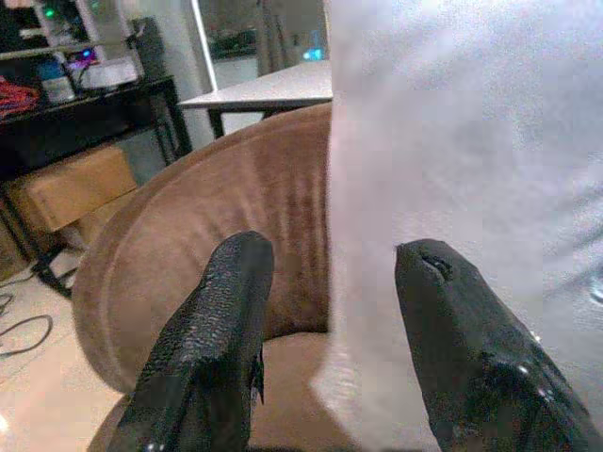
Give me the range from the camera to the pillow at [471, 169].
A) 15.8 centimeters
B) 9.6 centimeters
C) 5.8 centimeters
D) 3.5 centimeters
A) 15.8 centimeters
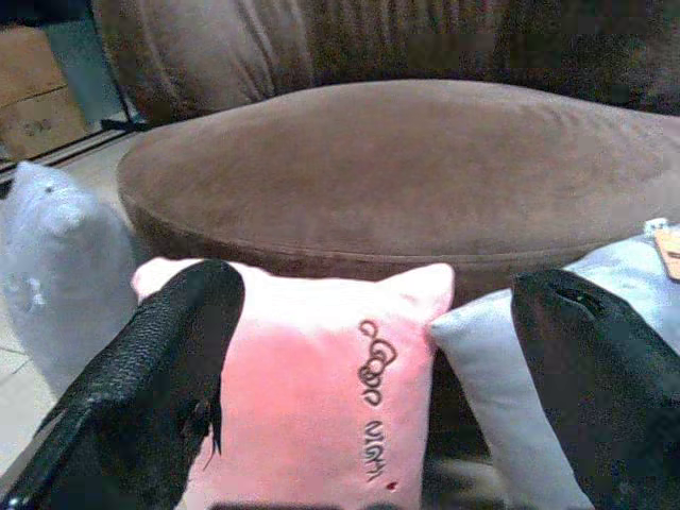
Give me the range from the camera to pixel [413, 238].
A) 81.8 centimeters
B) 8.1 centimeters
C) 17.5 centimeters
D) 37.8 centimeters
D) 37.8 centimeters
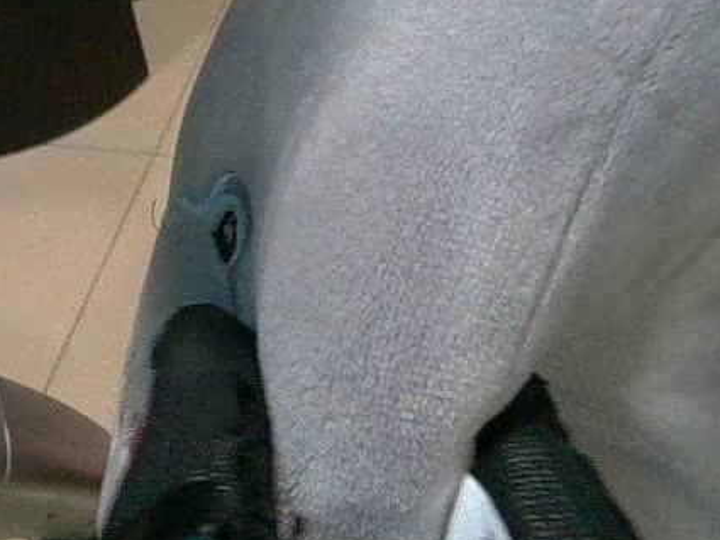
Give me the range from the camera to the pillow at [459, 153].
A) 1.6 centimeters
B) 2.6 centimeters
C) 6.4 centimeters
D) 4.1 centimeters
C) 6.4 centimeters
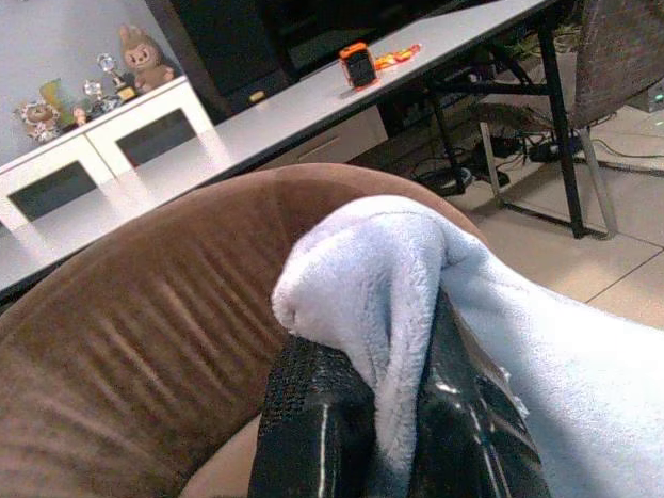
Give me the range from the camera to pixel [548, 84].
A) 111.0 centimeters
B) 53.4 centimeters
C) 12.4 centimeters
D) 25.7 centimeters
A) 111.0 centimeters
